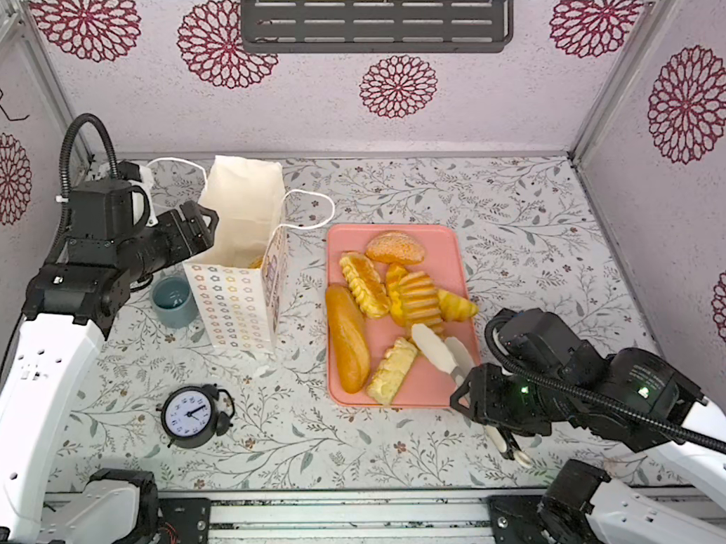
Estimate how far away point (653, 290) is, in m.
1.039
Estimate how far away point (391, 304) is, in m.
0.951
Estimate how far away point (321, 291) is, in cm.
99.9
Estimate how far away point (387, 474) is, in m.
0.805
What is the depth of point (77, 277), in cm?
51.2
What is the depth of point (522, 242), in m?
1.085
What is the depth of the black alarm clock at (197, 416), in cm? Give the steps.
Opposite edges: (162, 416), (232, 416)
Actual size ~ 11.0 cm
Size in pixels = 232 - 162 = 70 px
Focal length ~ 520 px
Depth = focal length * actual size / size in pixels = 520 * 11.0 / 70 = 81.7 cm
